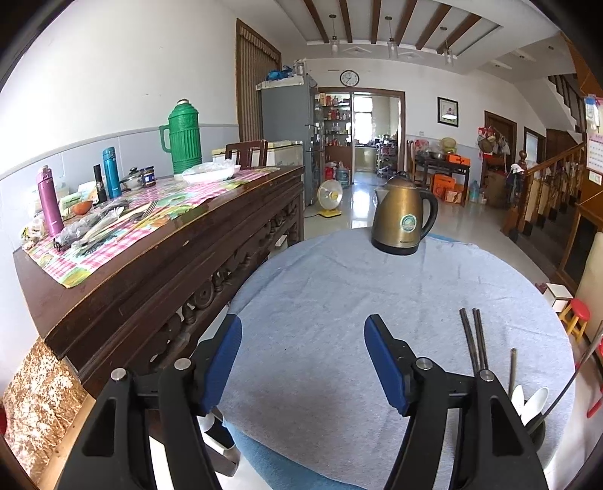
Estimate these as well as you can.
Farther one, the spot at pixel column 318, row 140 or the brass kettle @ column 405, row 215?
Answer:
The spot at pixel column 318, row 140.
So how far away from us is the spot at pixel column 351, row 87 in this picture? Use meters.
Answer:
~3.512 meters.
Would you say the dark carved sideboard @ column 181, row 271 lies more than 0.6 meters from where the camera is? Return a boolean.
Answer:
False
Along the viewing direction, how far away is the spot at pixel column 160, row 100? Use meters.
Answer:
~1.084 meters.
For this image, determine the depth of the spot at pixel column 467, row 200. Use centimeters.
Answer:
~364.0 centimeters.
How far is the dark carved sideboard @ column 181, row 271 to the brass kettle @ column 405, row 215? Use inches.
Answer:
~22.2 inches.
